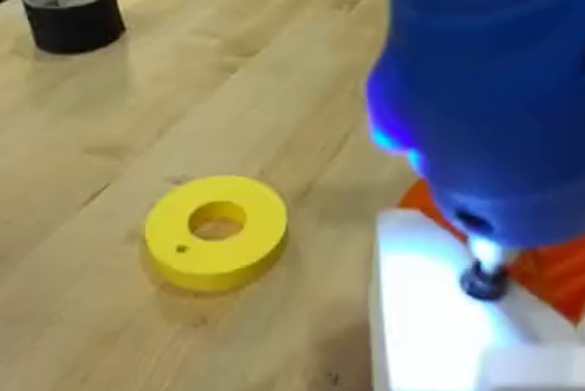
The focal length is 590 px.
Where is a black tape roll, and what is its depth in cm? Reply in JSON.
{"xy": [74, 10], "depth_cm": 56.8}
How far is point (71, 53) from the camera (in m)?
0.588
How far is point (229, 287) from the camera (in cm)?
35.7
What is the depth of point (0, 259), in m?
0.374
